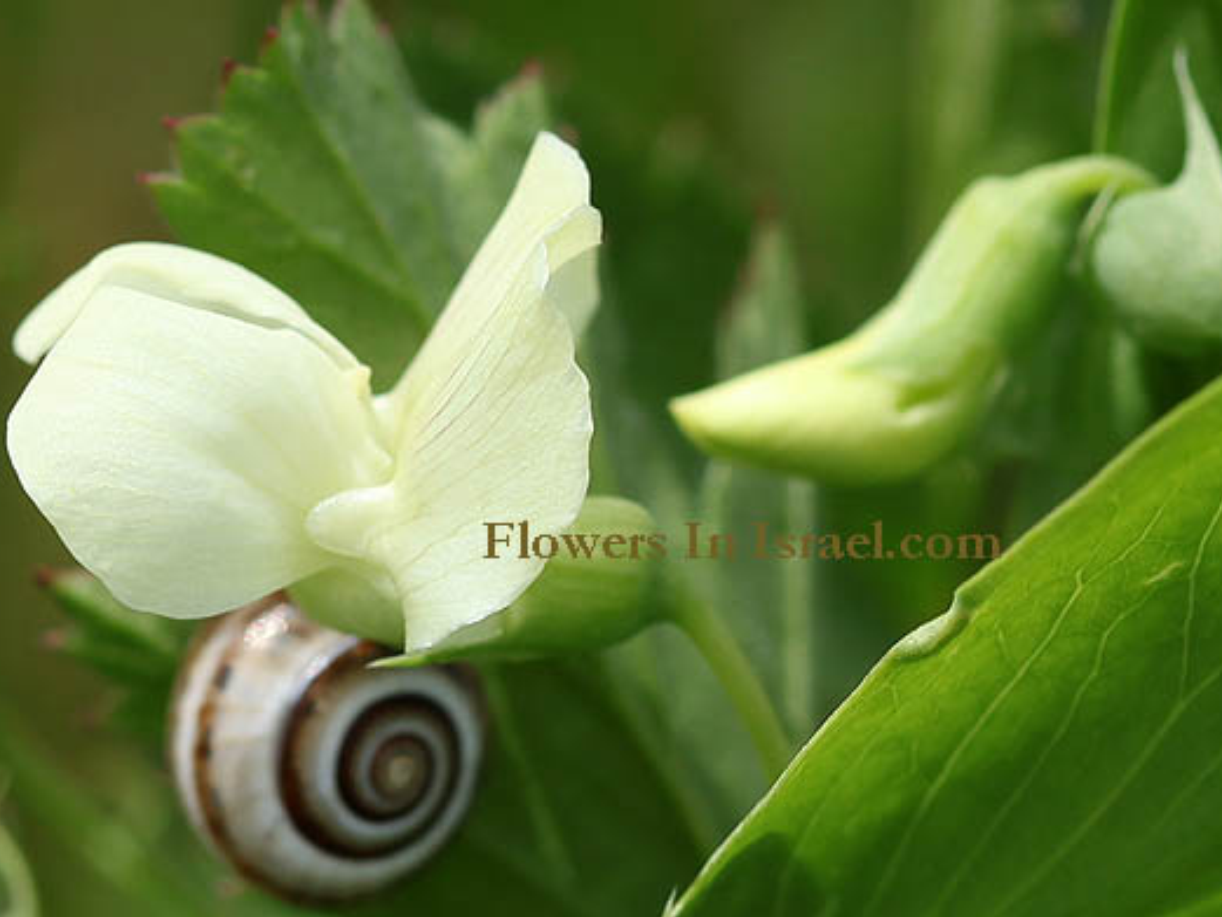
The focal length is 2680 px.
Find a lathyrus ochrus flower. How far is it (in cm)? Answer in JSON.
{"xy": [303, 435], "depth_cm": 8.7}
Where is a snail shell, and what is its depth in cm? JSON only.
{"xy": [320, 754], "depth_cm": 9.9}
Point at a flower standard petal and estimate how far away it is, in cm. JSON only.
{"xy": [474, 463], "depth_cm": 8.5}
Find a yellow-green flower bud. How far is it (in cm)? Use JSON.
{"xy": [915, 341], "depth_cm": 9.6}
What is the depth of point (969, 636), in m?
0.083
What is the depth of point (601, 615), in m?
0.092
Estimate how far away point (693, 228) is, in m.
0.131
